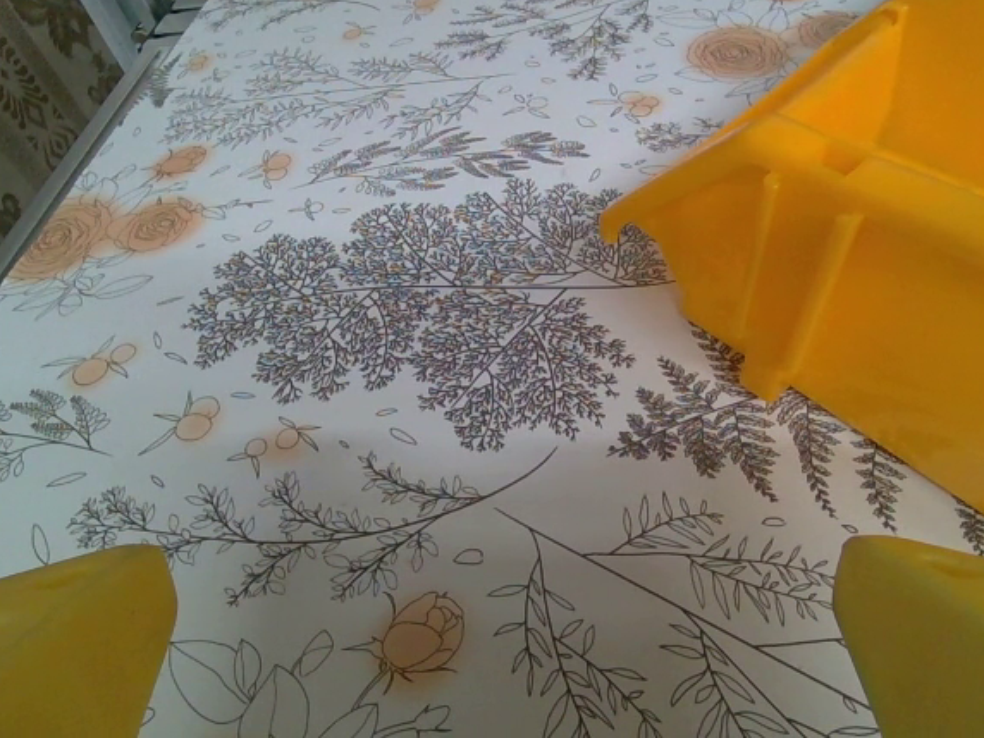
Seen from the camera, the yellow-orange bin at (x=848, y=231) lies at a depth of 12 cm.
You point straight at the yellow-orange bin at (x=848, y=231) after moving 6 cm to the right and 4 cm up.
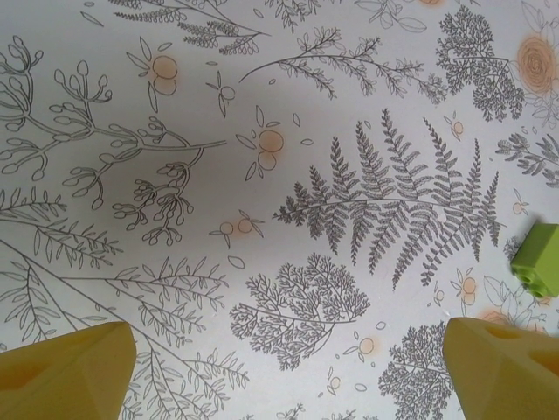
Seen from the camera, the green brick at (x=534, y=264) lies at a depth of 21 cm.
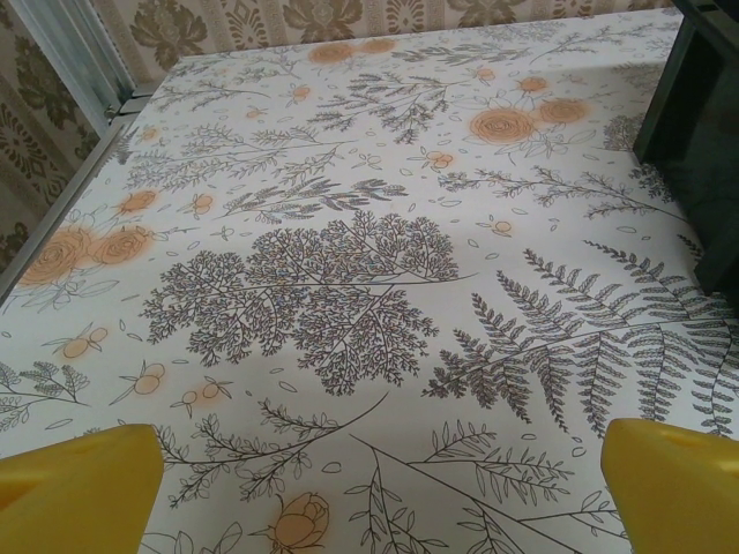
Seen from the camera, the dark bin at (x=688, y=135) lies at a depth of 21 cm.
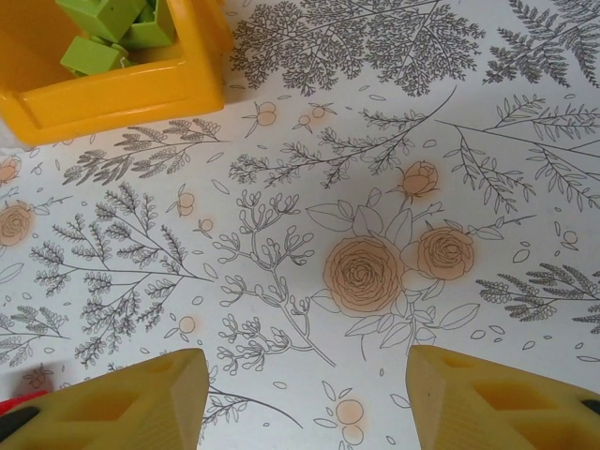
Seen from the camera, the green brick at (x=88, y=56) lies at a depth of 20 cm.
